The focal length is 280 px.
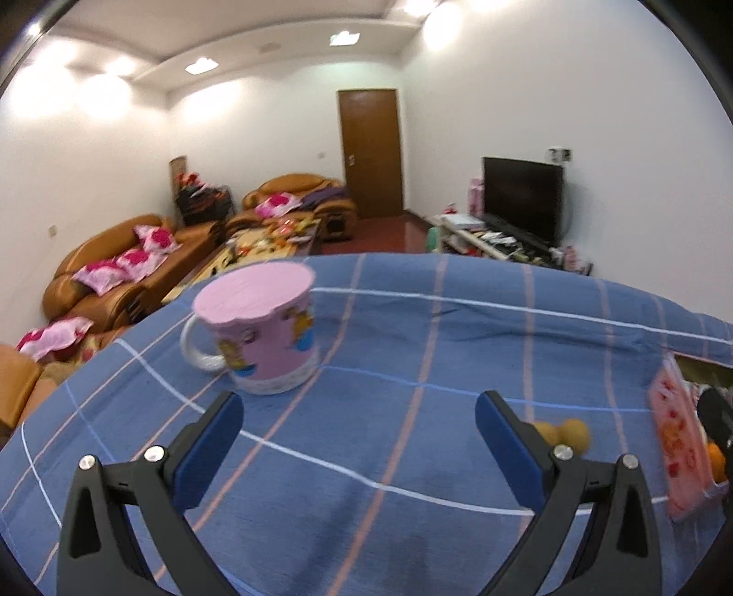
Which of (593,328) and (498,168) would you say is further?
(498,168)

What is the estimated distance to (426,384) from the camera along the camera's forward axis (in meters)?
0.210

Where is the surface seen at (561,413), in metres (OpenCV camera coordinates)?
(0.157, 0.077, 0.165)

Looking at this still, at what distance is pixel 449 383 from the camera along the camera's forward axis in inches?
8.17

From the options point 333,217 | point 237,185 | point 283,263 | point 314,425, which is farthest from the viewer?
point 237,185

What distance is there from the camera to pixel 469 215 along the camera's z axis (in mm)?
2033

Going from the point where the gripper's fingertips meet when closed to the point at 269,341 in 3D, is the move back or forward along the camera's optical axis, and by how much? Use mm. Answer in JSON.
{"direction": "forward", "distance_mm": 58}

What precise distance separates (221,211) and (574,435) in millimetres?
4069

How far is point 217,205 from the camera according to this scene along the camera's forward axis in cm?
324.8

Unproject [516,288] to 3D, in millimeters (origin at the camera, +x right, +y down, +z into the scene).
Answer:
(148, -24, 234)

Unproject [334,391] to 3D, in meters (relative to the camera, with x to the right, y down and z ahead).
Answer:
(-0.019, 0.061, 0.215)

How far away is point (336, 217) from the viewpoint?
3052mm

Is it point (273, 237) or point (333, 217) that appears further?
point (333, 217)

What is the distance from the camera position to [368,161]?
3731 mm

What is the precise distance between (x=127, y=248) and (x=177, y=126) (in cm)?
249.3

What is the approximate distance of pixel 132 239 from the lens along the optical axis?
6.940 ft

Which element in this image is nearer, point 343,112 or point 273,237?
point 273,237

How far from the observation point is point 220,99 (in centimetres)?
289.4

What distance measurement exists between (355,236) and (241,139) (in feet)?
7.540

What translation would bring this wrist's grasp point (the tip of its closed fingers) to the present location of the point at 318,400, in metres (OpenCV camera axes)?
(-0.031, 0.032, 0.077)

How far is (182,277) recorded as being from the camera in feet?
6.961

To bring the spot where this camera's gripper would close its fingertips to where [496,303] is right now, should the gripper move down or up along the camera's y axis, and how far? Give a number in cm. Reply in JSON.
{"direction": "up", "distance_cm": 4.4}

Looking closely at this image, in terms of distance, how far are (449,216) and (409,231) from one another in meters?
1.555

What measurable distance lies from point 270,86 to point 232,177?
153.1 centimetres

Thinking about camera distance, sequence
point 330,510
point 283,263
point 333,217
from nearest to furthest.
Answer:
point 330,510 < point 283,263 < point 333,217

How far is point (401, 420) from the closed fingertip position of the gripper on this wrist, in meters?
0.073

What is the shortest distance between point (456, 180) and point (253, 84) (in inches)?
128.99
